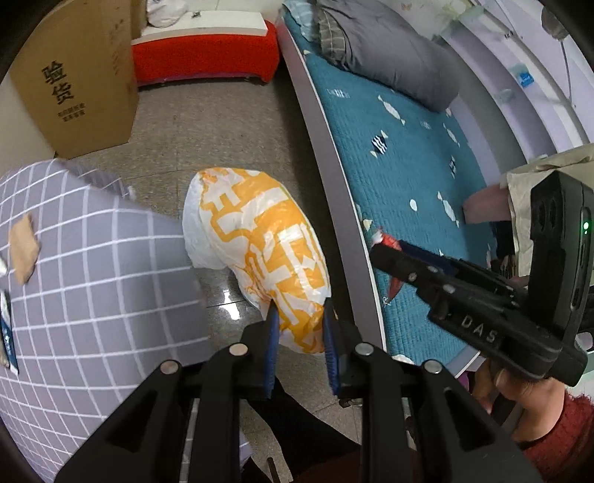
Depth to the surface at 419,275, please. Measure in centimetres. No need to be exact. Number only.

11

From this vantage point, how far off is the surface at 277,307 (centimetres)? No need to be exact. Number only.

11

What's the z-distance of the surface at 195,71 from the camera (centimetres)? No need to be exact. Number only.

84

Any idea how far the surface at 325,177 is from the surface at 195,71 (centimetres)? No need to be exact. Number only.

94

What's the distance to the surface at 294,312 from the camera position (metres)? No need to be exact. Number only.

0.11

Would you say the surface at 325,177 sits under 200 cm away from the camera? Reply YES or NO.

YES.

